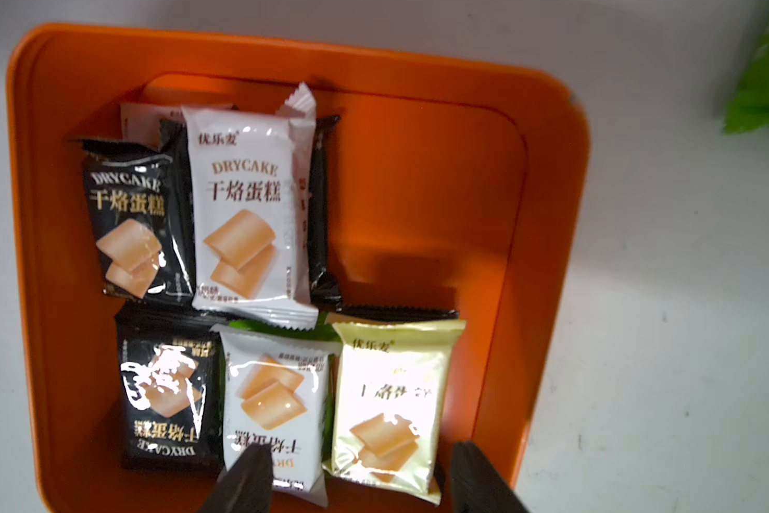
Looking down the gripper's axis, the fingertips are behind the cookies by 6.9 centimetres.
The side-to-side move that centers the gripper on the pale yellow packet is 1.3 centimetres to the right.
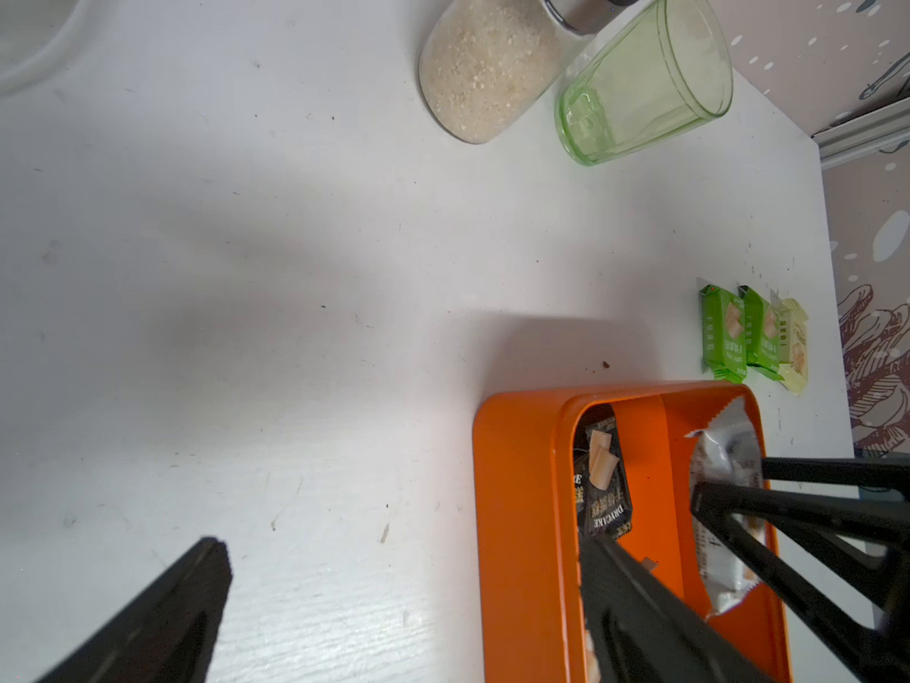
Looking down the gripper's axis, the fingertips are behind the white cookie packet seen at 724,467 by 7.9 centimetres.
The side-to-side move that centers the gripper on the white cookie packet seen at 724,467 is 15.7 centimetres to the right.
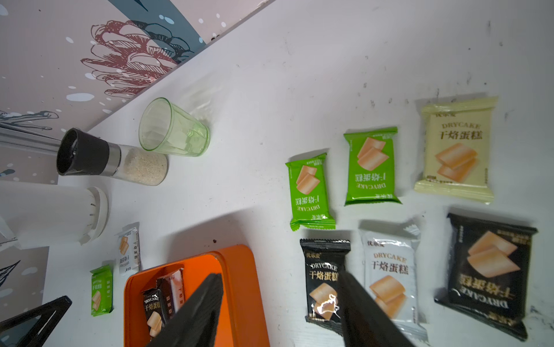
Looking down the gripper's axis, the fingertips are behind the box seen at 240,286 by 8.0 centimetres.
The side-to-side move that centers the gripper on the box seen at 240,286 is 4.2 centimetres to the left.
